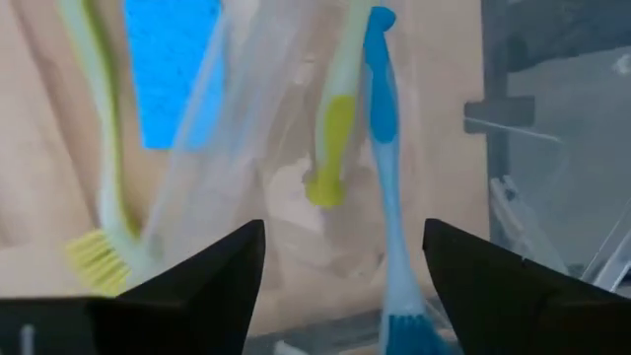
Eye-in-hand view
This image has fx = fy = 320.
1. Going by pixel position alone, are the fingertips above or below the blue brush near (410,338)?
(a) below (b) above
(b) above
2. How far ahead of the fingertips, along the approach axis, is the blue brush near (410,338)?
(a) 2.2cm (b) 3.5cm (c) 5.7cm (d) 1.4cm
(b) 3.5cm
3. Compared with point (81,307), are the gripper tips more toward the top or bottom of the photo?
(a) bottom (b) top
(b) top
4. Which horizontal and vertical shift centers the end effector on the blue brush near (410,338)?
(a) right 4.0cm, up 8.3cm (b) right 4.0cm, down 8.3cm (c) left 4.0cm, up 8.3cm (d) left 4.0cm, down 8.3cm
(b) right 4.0cm, down 8.3cm
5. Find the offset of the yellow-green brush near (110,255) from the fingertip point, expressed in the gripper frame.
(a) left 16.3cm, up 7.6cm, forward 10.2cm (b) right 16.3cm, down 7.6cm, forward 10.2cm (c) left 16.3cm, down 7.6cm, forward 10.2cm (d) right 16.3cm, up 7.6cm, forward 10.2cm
(c) left 16.3cm, down 7.6cm, forward 10.2cm
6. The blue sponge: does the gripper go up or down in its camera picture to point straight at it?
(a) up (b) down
(a) up
